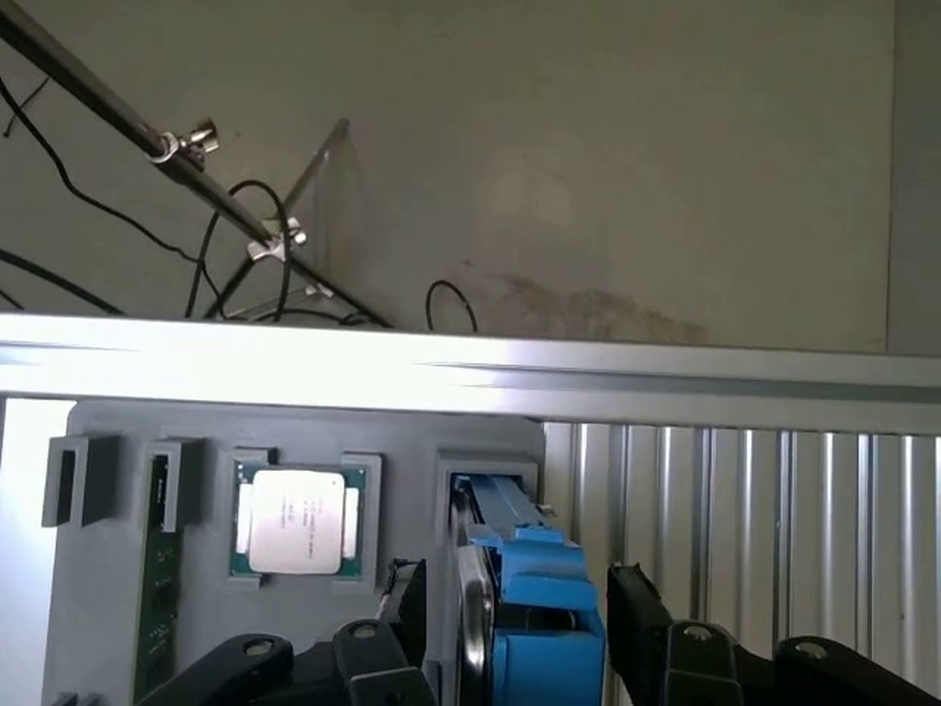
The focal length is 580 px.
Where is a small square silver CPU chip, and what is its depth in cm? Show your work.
Location: (296, 533)
Opposite edges: (297, 469), (297, 572)
Size in the image = 572 − 469 = 103 px
True size ≈ 4.2 cm
Depth = focal length × true size ÷ size in the image = 580 × 4.2 ÷ 103 = 23.7 cm
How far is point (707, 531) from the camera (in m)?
0.268
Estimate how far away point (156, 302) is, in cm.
107.9
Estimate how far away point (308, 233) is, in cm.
110.5
